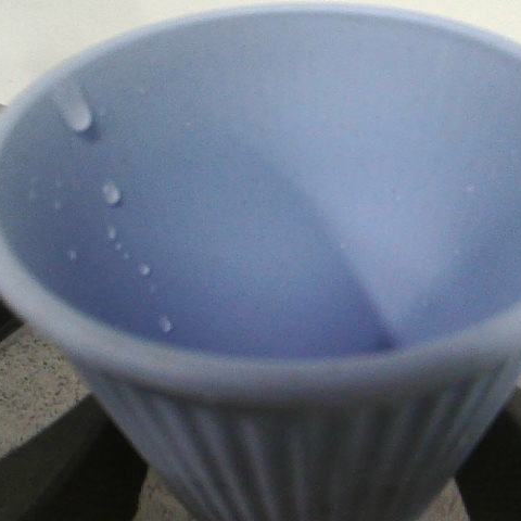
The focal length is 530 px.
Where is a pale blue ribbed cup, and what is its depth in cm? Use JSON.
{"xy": [302, 230], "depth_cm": 13.0}
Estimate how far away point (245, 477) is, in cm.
6.4
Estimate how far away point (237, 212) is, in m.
0.122
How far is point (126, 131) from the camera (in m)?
0.096
